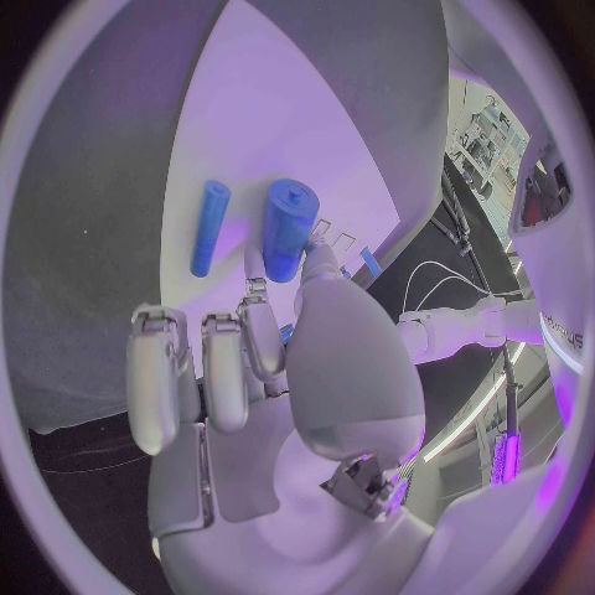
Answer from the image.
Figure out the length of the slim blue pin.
4.9 centimetres
